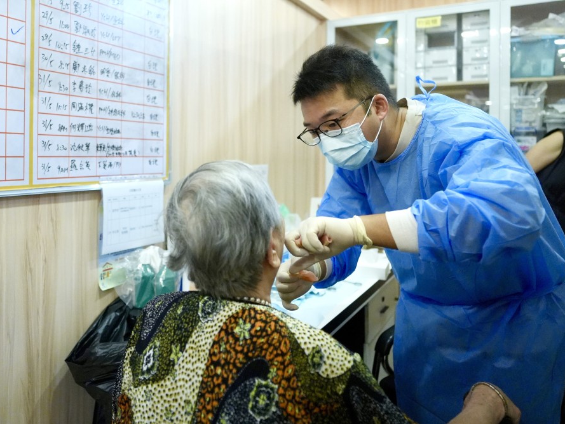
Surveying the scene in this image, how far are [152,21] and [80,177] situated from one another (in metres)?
0.65

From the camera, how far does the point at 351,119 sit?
127 centimetres

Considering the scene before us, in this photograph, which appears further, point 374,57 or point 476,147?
point 374,57

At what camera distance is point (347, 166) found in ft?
4.43

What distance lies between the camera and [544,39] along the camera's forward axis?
276 cm

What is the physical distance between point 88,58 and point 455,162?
43.9 inches

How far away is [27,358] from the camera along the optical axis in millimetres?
1378

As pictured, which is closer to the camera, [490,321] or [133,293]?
[490,321]

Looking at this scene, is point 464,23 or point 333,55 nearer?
point 333,55

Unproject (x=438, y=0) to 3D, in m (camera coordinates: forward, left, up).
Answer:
(3.28, -1.08, 1.45)

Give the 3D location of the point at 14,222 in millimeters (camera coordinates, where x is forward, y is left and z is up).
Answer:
(1305, 735, -28)

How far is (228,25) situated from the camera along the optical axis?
7.16 ft

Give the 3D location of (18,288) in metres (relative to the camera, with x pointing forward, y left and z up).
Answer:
(1.33, 0.74, -0.21)

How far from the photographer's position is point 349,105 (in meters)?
1.26

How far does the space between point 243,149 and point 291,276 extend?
1149 millimetres

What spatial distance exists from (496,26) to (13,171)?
104 inches

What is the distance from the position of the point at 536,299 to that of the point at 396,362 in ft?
1.49

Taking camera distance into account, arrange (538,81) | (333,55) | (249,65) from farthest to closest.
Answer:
(538,81) > (249,65) > (333,55)

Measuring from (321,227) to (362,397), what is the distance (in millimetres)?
366

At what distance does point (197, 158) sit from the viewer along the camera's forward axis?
2004mm

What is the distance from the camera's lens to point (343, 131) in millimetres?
1273

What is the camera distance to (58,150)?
4.56 ft

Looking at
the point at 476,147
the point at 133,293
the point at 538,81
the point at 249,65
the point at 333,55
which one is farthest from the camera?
the point at 538,81
